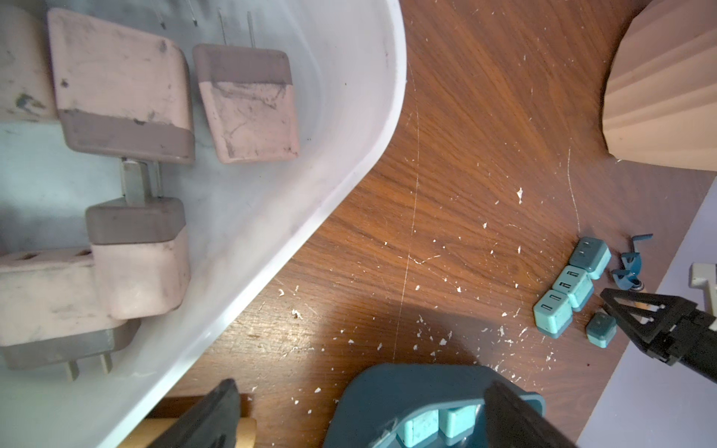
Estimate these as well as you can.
Q1. Tell me which of the surface at 167,241 and the surface at 336,303 is more distant from the lens.
A1. The surface at 336,303 is the farther one.

Q2. Need depth of the surface at 488,16 from the camera.
A2. Close to 19.4 centimeters.

Q3. camera distance: the surface at 329,401 less than the surface at 294,225?
A3. No.

Q4. How far is it from the surface at 452,362 over to the surface at 167,241?
A4. I'd say 29.2 centimeters.

Q5. Tell me how far into the scene the surface at 452,362 sits, measured from the camera.
A5. 28.7 centimeters.

Q6. So how far is the surface at 336,303 from the surface at 294,225?
A6. About 10.4 centimeters.

